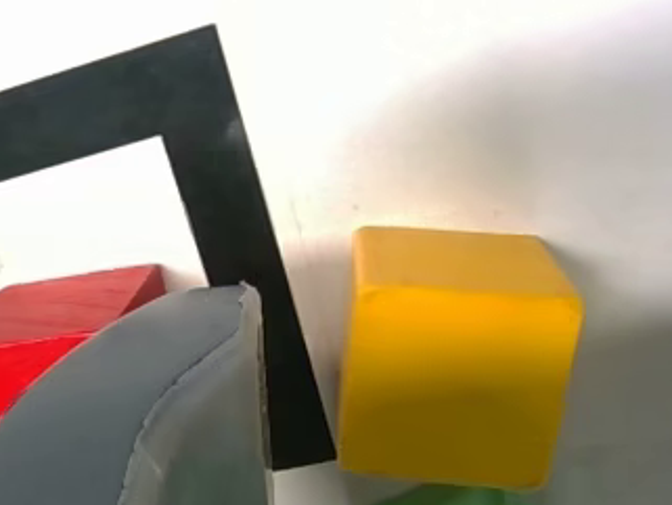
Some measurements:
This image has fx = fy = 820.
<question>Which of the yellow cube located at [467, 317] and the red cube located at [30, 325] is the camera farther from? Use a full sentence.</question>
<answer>Depth comparison of the yellow cube located at [467, 317] and the red cube located at [30, 325]: the farther is the red cube.</answer>
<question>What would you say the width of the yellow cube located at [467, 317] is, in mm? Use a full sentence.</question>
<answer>The width across the yellow cube located at [467, 317] works out to 39 mm.</answer>
